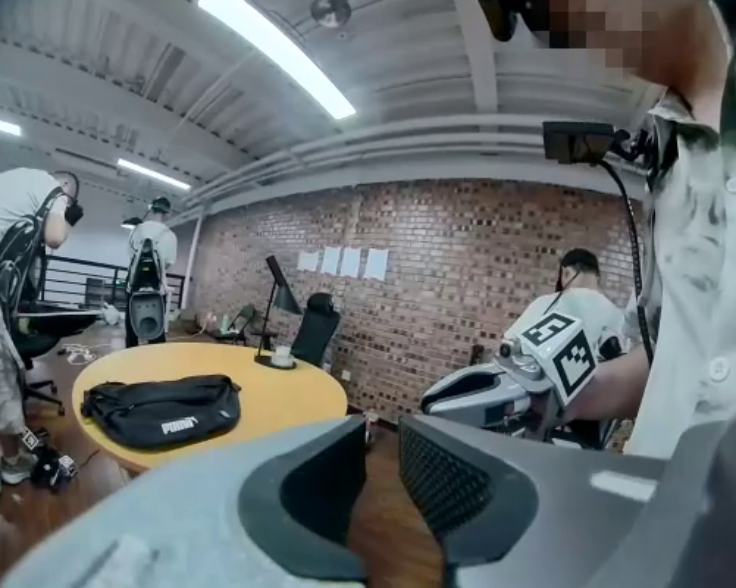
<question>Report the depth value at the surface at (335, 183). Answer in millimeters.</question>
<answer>2496 millimeters</answer>
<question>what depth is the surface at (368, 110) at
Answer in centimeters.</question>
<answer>187.1 centimeters</answer>
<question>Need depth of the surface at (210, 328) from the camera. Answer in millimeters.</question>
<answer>3489 millimeters</answer>
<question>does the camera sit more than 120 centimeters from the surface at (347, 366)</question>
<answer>yes</answer>
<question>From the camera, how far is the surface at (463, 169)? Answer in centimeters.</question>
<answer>179.9 centimeters</answer>
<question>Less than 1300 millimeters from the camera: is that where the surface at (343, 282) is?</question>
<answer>no</answer>
